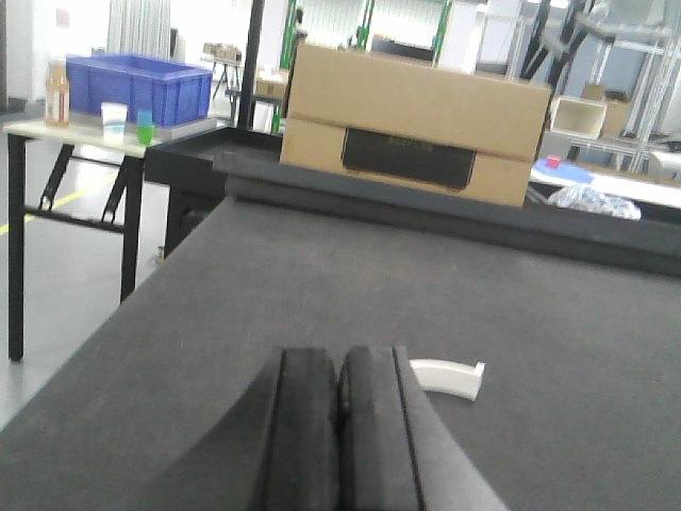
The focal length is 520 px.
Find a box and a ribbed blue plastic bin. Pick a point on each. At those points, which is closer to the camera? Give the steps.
Box: at (497, 180), depth: about 100.5 cm
Ribbed blue plastic bin: at (171, 89), depth: about 169.9 cm
Comparison: 100.5 < 169.9
Closer: box
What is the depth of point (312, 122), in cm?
100.3
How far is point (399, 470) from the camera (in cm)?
7.8
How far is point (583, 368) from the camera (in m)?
0.599
